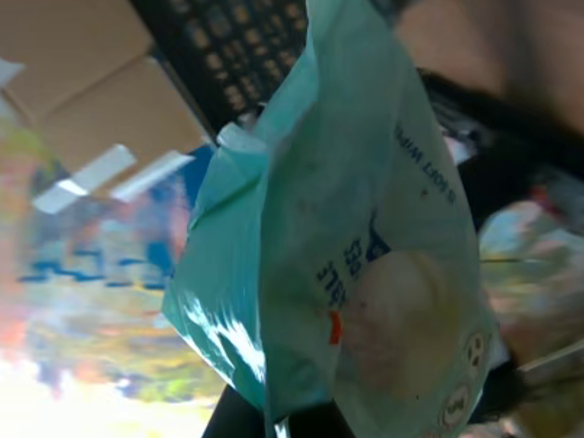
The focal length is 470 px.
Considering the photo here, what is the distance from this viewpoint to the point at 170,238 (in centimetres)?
109.1

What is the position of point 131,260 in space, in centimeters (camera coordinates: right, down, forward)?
(-38.3, 9.8, 109.4)

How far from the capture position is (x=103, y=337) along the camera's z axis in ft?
3.914

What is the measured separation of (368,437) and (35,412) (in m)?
1.461

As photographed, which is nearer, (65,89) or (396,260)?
(396,260)

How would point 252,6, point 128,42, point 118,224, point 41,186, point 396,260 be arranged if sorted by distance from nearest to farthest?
point 396,260 → point 252,6 → point 128,42 → point 41,186 → point 118,224

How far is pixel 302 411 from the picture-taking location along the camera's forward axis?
7.2 centimetres

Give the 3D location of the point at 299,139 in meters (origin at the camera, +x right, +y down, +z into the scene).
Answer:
(0.001, -0.014, 0.082)

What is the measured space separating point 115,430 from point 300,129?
156.0cm

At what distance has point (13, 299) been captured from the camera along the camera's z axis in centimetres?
105.9

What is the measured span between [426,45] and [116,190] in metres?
0.690

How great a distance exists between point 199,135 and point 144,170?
139 millimetres

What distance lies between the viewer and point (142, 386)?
1327 mm

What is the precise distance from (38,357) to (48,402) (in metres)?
0.180

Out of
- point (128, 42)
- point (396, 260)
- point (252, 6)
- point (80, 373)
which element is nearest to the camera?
point (396, 260)

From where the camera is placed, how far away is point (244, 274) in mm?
76

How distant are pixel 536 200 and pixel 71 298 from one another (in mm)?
1020

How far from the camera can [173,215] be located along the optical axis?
1.060 meters

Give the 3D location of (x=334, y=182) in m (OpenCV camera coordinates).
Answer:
(0.007, -0.007, 0.085)

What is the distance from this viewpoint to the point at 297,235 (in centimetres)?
7.9

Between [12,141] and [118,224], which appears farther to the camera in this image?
[118,224]

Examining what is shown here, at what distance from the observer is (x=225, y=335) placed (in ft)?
0.258
